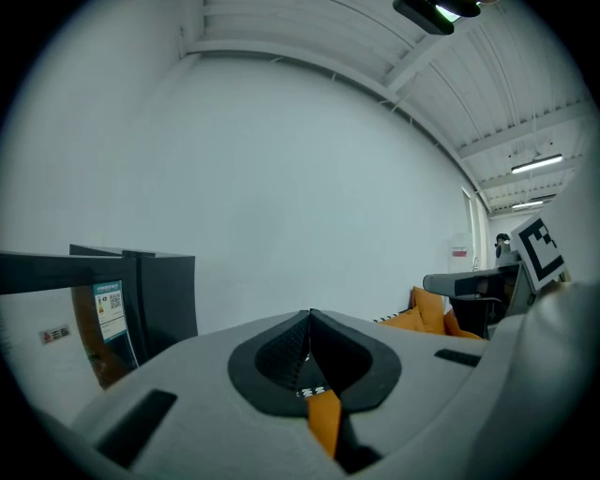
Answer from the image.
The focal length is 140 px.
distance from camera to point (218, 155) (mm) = 594
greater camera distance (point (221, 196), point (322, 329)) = point (221, 196)
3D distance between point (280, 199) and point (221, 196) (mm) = 286
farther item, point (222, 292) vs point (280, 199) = point (280, 199)
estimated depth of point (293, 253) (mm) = 695
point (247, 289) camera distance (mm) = 615
